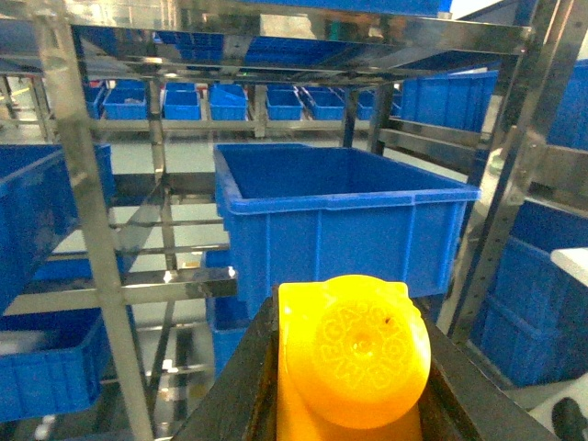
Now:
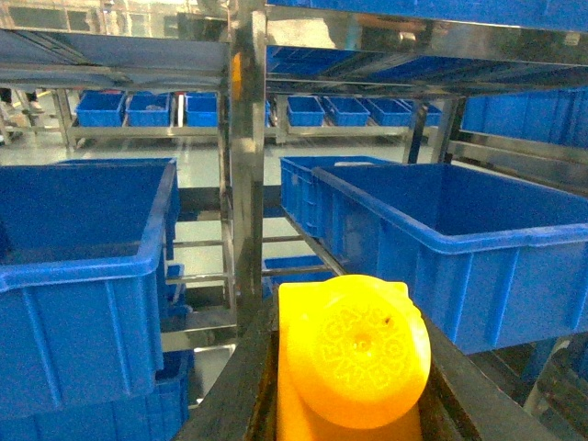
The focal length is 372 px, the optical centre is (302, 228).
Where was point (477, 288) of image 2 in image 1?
[287, 250]
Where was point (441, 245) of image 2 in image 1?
[236, 207]
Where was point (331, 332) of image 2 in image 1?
moved
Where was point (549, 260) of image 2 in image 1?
[360, 225]
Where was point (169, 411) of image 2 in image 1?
[73, 379]
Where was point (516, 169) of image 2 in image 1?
[428, 154]
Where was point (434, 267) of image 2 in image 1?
[240, 229]
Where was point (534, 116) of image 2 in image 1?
[452, 104]
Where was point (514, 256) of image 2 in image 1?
[319, 221]
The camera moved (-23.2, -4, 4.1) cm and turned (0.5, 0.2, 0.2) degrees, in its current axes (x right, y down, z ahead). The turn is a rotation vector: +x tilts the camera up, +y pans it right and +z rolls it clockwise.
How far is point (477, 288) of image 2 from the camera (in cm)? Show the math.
Match in image 1: (287, 250)
Lens distortion: small
Without the rotation = (287, 250) rotated by (-0.5, -0.2, -0.2) degrees = (286, 253)
Disparity in x = 286 − 477 = -191 px
Pixels from centre = 286 − 302 = -16 px
Depth = (focal length × move right − pixels from centre × move ahead) ÷ disparity = (372 × (-23.2) − (-16) × 4.1) ÷ (-191) = (-8630.4 − (-65.6)) ÷ (-191) = -8564.8 ÷ (-191) = 44.8 cm
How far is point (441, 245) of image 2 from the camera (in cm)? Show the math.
Match in image 1: (236, 207)
Lens distortion: small
Without the rotation = (236, 207) rotated by (-0.5, -0.2, -0.2) degrees = (235, 210)
Disparity in x = 235 − 441 = -206 px
Pixels from centre = 235 − 302 = -67 px
Depth = (focal length × move right − pixels from centre × move ahead) ÷ disparity = (372 × (-23.2) − (-67) × 4.1) ÷ (-206) = (-8630.4 − (-274.7)) ÷ (-206) = -8355.7 ÷ (-206) = 40.6 cm
